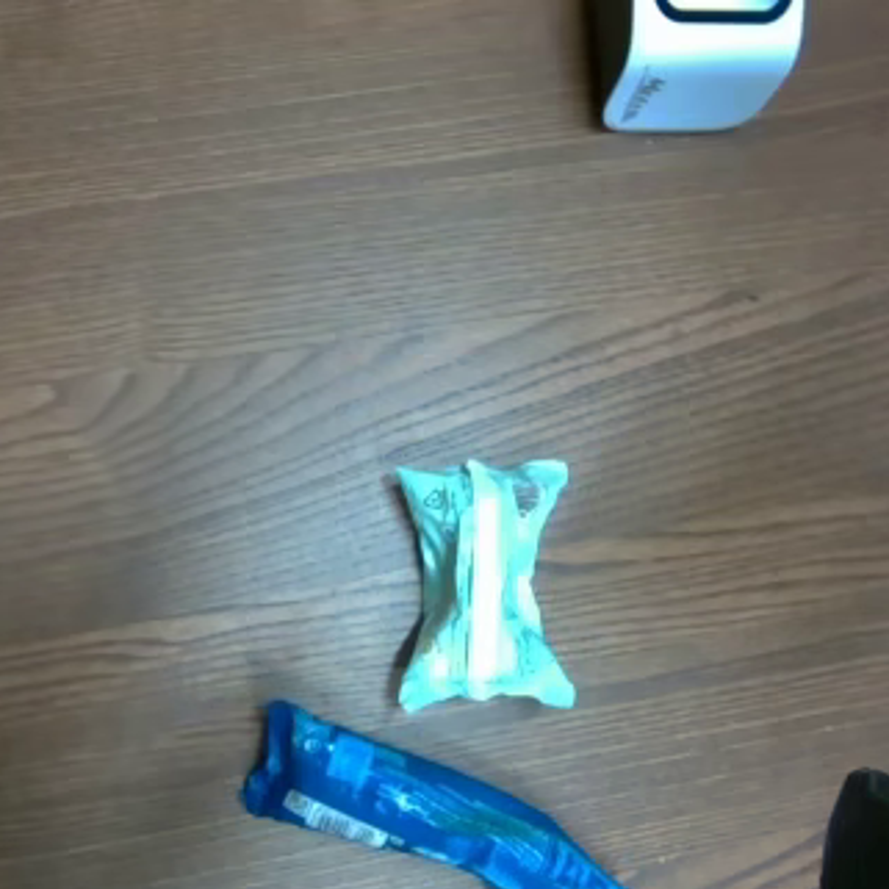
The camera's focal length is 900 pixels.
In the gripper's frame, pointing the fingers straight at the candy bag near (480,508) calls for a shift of 0.06 meters to the right and 0.11 meters down.
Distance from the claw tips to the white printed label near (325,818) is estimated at 0.32 meters.
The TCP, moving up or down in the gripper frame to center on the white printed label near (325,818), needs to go 0.23 meters down.
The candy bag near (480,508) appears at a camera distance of 0.41 meters.
